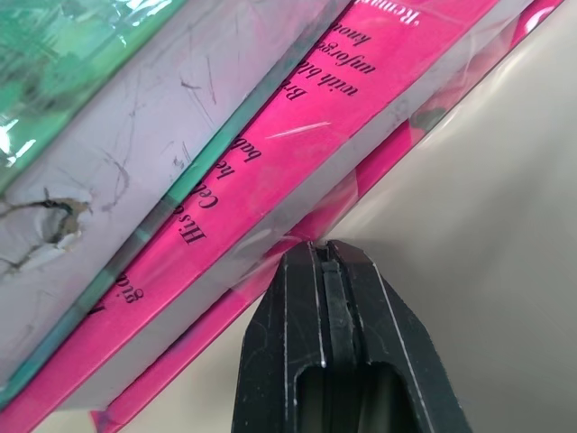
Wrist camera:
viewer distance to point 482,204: 10 cm
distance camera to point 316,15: 9 cm
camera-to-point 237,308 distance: 9 cm
